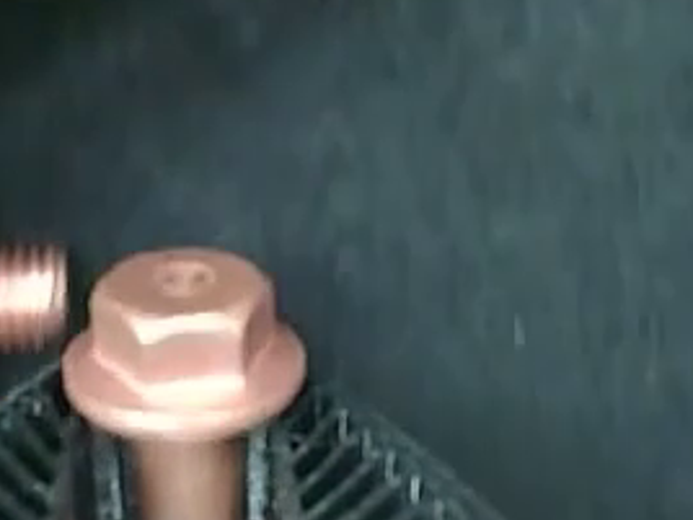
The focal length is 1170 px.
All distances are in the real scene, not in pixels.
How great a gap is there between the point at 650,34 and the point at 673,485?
0.056 m

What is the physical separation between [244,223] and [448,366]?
29 millimetres

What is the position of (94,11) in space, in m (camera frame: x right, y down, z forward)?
(-0.025, -0.025, 0.116)

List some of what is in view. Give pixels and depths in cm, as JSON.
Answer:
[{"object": "copper bolt", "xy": [177, 516], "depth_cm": 11.5}]

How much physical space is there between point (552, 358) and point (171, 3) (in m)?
0.059

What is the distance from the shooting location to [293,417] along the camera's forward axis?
0.115 m

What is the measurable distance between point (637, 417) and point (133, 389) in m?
0.063

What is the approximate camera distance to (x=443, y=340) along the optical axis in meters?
0.135

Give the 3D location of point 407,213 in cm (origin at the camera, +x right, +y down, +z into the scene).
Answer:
(0.7, -0.5, 12.8)

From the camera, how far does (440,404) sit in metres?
0.139

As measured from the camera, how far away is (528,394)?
139 mm

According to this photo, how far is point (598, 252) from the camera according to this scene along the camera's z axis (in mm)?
131

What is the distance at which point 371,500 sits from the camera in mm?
105

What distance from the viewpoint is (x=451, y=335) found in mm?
135

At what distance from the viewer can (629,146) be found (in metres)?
0.126
